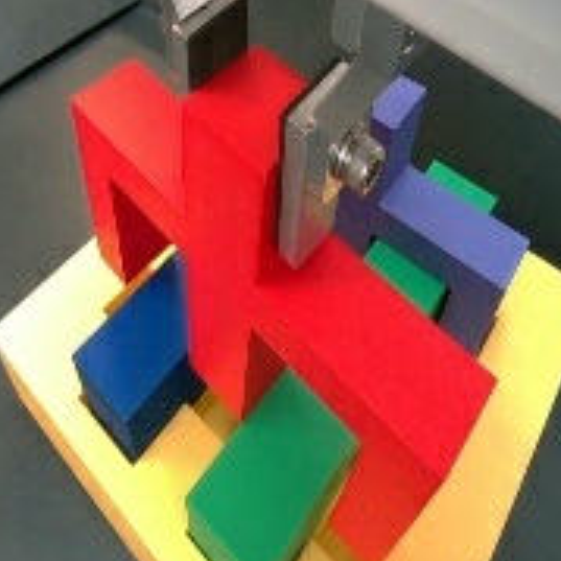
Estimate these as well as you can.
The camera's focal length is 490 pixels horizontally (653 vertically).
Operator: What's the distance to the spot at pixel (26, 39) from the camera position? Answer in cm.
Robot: 44 centimetres
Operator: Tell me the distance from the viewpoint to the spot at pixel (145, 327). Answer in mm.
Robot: 213 millimetres
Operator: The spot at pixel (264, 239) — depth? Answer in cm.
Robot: 13 centimetres
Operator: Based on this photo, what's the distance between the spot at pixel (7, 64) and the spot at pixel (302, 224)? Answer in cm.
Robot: 42 centimetres
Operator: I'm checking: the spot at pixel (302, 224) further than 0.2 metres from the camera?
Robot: no
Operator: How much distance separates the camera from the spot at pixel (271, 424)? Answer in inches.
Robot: 8 inches
